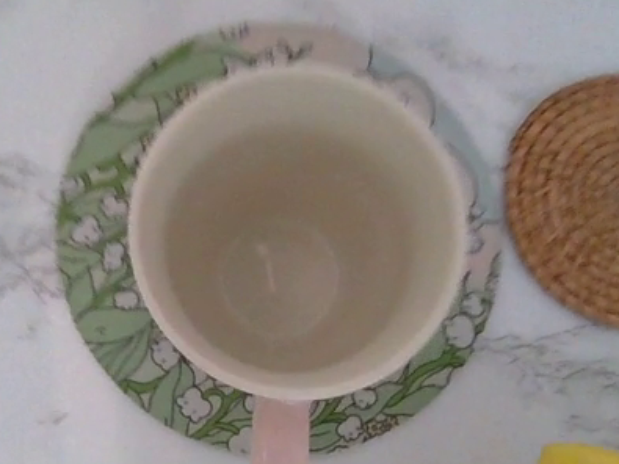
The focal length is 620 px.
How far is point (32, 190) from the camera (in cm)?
25.7
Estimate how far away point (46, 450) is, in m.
0.244
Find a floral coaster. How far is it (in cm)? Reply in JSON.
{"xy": [102, 170], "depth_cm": 25.6}
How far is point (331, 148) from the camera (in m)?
0.179
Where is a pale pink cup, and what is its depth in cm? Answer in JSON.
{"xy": [300, 232], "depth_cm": 25.1}
